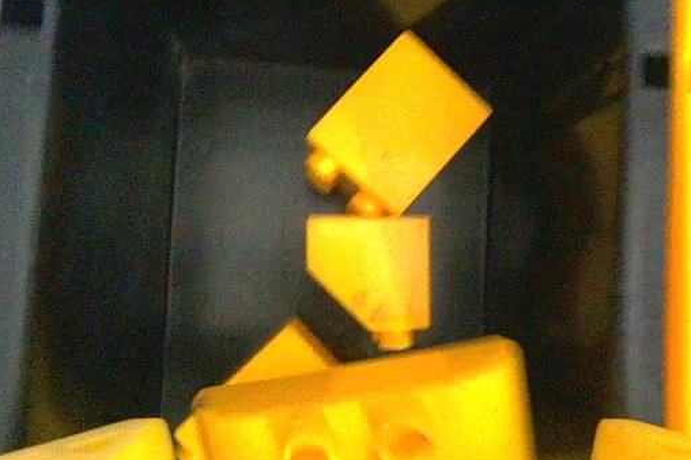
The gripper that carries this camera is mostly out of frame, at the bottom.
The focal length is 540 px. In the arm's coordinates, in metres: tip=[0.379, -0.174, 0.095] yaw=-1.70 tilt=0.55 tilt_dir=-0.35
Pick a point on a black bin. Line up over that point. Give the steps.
Black bin: at (82, 193)
Where the gripper would land: (381, 450)
Error right in the image: about -0.055 m
Error up in the image: about 0.046 m
Image right, in the arm's axes = (cos(yaw), sin(yaw)) = (cos(-1.70), sin(-1.70)) = (-0.129, -0.992)
Image up, in the arm's axes = (-sin(yaw), cos(yaw)) = (0.992, -0.129)
Move = error right * image right + error up * image up = -0.055 * (-0.129, -0.992) + 0.046 * (0.992, -0.129) = (0.053, 0.049) m
New position = tip + move = (0.379, -0.174) + (0.053, 0.049) = (0.432, -0.125) m
Length of the move = sqrt(0.053^2 + 0.049^2) = 0.072 m
Lined up to begin with (within 0.02 m)? 0.072 >= 0.02, so no
